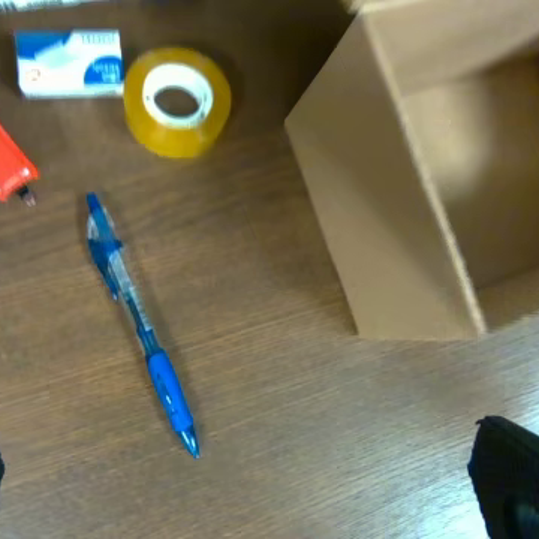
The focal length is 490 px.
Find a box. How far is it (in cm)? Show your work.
Position in the image: (69, 60)
Endpoints: (19, 65), (122, 62)
Apparent span = sqrt((122 - 19)^2 + (65 - 62)^2) = 103 px
Physical span: about 5.1 cm
Distance from the camera = focal length * physical span / apparent span = 490 * 5.1 / 103 = 24.3 cm
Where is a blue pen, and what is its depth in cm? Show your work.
Position in the image: (102, 240)
Endpoints: (86, 202), (190, 453)
Apparent span = sqrt((190 - 86)^2 + (453 - 202)^2) = 272 px
Physical span: about 13.8 cm
Distance from the camera = focal length * physical span / apparent span = 490 * 13.8 / 272 = 24.9 cm
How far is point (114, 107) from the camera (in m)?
0.265
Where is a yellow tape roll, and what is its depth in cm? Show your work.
Position in the image: (172, 135)
Endpoints: (178, 48), (178, 157)
Apparent span = 157 - 48 = 109 px
Physical span: about 5.7 cm
Distance from the camera = focal length * physical span / apparent span = 490 * 5.7 / 109 = 25.6 cm
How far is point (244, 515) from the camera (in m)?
0.256
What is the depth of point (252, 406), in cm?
26.3
